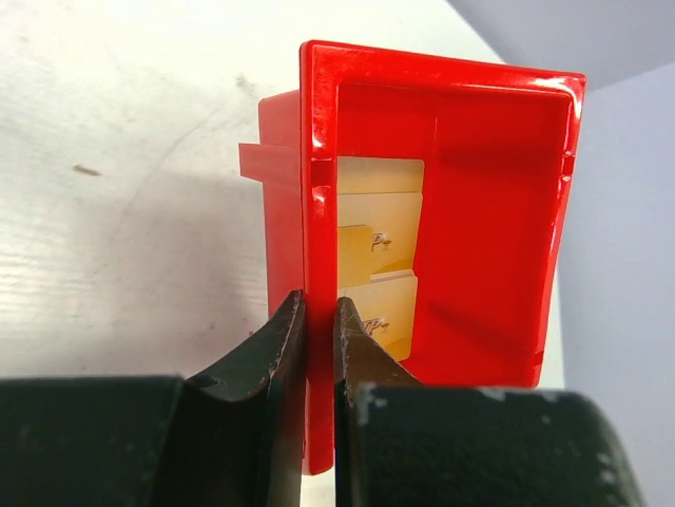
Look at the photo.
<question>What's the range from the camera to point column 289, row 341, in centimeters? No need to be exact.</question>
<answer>About 10 centimeters</answer>
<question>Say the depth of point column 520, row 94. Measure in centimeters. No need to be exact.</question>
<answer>About 15 centimeters</answer>
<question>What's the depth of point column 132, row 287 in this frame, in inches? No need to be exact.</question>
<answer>About 9 inches</answer>
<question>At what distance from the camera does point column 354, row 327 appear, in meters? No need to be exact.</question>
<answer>About 0.11 meters</answer>
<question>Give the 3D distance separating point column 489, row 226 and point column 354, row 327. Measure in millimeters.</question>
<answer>About 120 millimeters</answer>
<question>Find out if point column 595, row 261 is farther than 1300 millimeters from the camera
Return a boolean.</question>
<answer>False</answer>
